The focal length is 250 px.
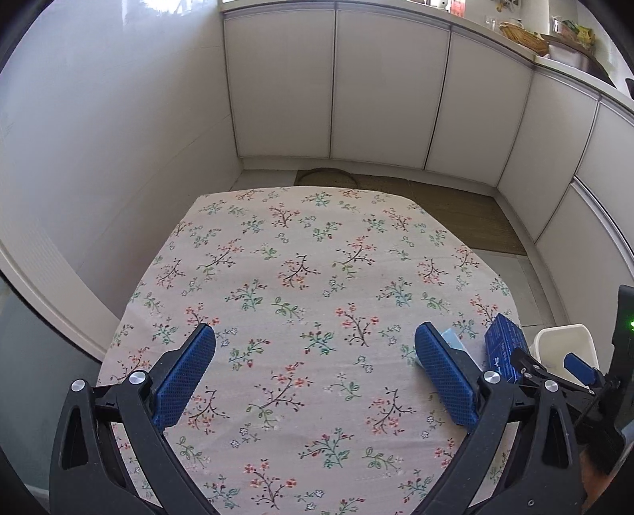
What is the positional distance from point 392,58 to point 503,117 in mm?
515

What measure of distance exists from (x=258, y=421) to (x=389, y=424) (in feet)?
0.45

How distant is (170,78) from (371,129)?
714 mm

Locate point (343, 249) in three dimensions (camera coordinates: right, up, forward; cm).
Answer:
(3.9, 1.2, 36.2)

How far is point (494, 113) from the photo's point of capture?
66.0 centimetres

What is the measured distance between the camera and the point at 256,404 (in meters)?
0.22

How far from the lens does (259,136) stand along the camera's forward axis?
89.9 centimetres

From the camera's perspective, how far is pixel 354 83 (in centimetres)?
70.1

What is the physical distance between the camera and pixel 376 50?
59.1 cm

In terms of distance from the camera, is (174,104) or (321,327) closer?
(321,327)

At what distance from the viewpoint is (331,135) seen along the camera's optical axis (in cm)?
87.1

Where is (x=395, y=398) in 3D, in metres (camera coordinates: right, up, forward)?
(0.085, -0.154, 0.227)

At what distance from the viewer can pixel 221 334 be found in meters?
0.28

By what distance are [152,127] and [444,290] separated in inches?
27.14

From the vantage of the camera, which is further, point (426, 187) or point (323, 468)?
point (426, 187)

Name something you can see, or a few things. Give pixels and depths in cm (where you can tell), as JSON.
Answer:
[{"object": "bin", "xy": [563, 340]}, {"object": "white wall", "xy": [96, 156]}, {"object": "pale box", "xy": [454, 342]}, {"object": "blue box", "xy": [502, 349], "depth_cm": 20.5}]

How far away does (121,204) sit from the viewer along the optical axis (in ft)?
1.28

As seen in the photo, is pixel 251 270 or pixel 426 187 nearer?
pixel 251 270
